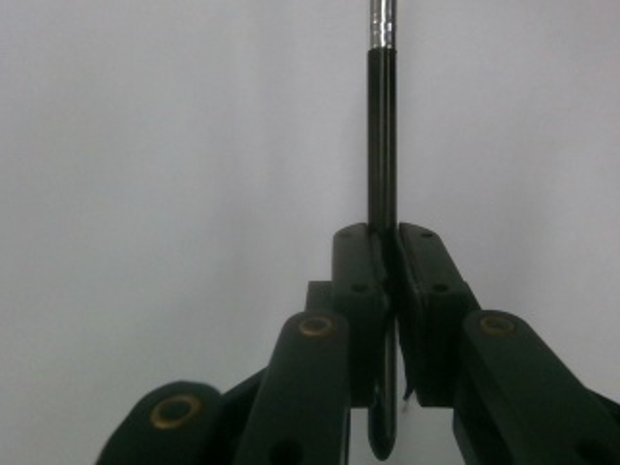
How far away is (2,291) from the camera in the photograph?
0.463ft

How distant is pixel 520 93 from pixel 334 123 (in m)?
0.082

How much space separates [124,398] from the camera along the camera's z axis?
0.446ft

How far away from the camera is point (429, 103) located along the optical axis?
6.61 inches

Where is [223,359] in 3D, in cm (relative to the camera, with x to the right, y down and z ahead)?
(-2.8, 4.2, 14.0)

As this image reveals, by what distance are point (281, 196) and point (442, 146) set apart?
0.220 ft

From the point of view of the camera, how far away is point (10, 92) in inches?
6.19

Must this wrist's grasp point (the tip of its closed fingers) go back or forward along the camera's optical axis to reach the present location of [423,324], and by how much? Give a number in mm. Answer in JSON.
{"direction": "back", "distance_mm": 42}

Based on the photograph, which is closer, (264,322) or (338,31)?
(264,322)

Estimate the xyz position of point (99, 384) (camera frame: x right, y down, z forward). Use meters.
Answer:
(-0.065, 0.048, 0.136)

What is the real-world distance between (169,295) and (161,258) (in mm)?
13

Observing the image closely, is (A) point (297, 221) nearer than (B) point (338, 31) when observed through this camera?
Yes

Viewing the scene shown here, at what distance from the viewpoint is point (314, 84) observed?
16.6 cm

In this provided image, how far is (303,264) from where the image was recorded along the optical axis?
0.149m

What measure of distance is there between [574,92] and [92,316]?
0.685 ft

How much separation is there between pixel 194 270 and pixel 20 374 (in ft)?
0.195

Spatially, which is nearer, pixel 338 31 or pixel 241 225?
pixel 241 225

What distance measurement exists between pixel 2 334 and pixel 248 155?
0.097m

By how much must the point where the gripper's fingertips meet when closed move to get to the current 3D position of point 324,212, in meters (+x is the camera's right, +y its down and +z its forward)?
(-0.013, -0.015, 0.042)

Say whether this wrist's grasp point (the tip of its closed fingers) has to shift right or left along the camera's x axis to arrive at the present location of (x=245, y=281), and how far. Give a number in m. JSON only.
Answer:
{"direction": "left", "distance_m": 0.041}

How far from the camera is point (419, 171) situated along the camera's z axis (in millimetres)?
161

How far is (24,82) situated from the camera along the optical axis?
159 millimetres

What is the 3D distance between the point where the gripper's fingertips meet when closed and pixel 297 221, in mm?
48

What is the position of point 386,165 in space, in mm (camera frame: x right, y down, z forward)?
(17, -15, 91)

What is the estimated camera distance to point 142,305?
0.468ft
